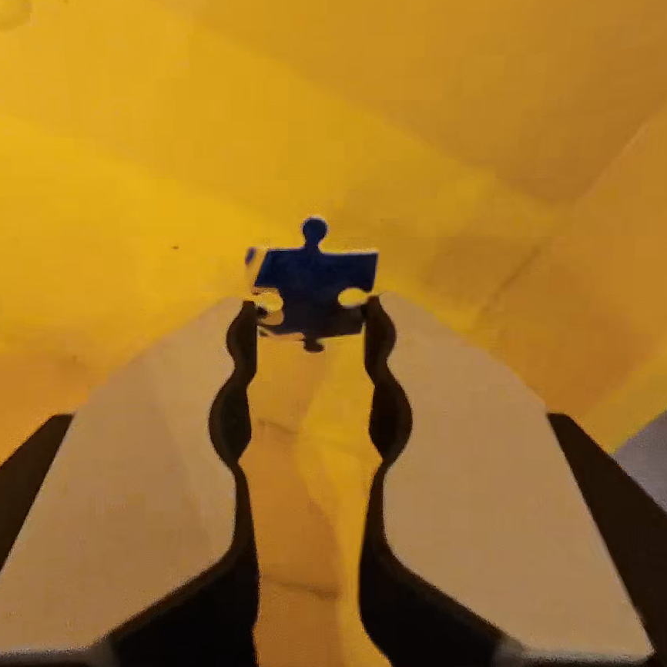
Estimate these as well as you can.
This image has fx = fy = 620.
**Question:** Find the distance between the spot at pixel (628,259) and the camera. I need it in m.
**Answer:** 0.135 m.

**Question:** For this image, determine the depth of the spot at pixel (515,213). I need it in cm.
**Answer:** 15.7 cm.

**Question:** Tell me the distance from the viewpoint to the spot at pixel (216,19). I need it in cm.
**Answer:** 12.7 cm.

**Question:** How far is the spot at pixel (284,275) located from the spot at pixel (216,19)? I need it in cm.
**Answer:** 5.4 cm.

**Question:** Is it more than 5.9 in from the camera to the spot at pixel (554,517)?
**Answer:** No.

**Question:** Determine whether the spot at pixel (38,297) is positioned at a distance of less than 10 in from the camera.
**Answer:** Yes.

